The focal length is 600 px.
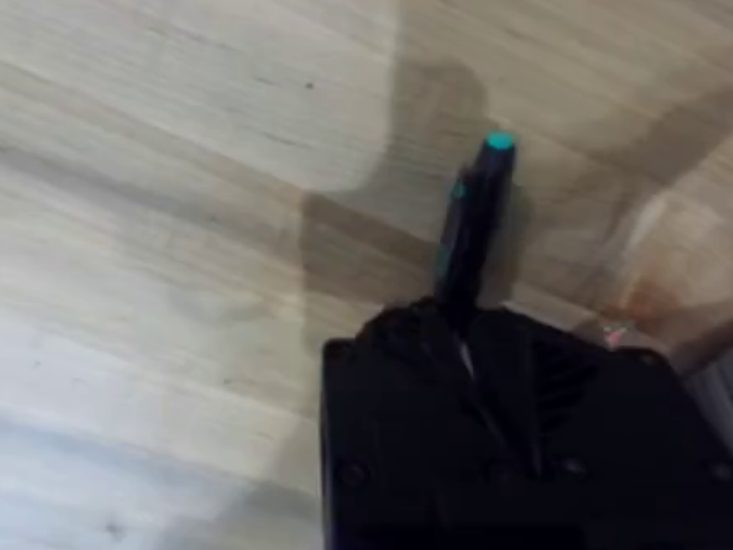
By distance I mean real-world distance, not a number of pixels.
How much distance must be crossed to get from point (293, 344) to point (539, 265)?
0.089 m

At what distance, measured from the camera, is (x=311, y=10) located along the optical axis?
153 millimetres

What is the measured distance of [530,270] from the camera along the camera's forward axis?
0.675 ft

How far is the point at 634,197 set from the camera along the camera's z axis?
19.3 centimetres

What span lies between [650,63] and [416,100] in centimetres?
6.4

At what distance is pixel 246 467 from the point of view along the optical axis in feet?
0.830

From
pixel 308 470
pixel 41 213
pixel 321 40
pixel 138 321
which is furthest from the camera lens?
pixel 308 470

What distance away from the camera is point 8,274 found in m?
0.189

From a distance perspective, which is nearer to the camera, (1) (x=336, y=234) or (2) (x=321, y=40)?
(2) (x=321, y=40)

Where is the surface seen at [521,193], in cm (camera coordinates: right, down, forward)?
(4.7, -2.5, 18.9)

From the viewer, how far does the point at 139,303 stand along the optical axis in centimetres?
20.1

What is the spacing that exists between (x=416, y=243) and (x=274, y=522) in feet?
0.528

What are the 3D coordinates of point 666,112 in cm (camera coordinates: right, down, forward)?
(8.5, -4.6, 17.9)

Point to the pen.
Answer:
(467, 236)

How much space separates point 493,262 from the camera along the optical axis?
0.203 m

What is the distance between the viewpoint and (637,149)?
0.605ft

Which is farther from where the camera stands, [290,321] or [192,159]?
[290,321]
